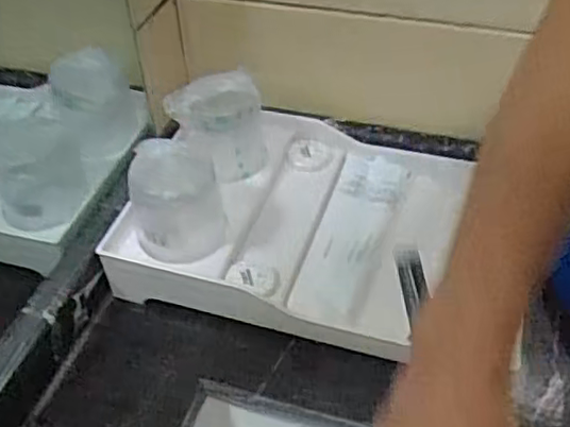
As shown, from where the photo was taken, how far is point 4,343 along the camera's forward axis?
0.498 metres

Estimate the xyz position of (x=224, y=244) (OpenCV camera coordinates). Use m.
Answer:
(-0.049, 0.025, 0.562)

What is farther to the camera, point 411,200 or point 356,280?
point 411,200

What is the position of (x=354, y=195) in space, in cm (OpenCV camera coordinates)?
(6.2, -1.6, 62.3)

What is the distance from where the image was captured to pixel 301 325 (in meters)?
0.532

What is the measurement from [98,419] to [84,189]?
0.664 ft

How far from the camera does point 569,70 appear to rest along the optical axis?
32.7cm

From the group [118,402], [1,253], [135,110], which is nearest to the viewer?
[118,402]

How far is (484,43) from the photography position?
593 millimetres

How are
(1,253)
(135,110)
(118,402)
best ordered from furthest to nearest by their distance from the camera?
(135,110) → (1,253) → (118,402)

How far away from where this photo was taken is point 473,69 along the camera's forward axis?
24.84 inches

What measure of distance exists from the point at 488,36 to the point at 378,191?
0.160 metres

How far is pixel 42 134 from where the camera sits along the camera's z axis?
57.8cm

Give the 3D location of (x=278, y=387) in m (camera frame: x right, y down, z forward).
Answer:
(-0.005, 0.131, 0.525)

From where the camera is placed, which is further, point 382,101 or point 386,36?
point 382,101

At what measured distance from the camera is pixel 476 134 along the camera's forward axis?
0.710 metres

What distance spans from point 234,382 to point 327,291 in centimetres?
10.0

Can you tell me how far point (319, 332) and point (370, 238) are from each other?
10.3 cm

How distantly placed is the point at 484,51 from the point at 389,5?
0.327ft

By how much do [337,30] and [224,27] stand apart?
108 mm

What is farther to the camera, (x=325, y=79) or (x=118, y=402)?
(x=325, y=79)

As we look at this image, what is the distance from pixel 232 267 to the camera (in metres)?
0.551

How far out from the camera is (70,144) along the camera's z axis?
1.965ft
